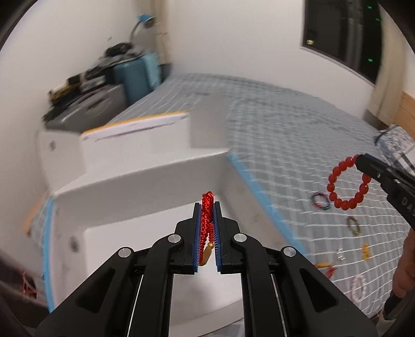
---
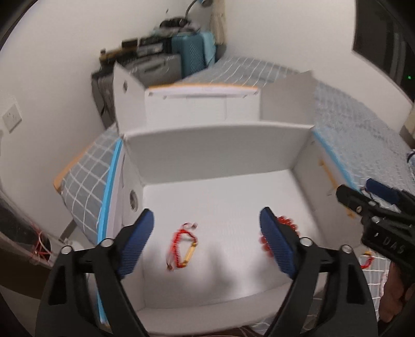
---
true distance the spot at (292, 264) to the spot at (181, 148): 22.4 cm
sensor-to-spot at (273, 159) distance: 30.9 cm
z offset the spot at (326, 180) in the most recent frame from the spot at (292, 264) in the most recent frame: 17.2 cm
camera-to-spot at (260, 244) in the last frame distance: 23.2 cm
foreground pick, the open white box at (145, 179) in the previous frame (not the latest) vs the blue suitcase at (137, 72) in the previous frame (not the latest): the open white box
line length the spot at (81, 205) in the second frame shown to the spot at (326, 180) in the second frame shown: 49.5 cm
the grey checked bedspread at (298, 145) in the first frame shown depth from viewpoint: 56.3 cm
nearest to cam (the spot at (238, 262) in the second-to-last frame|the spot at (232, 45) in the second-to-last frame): the spot at (238, 262) in the second-to-last frame
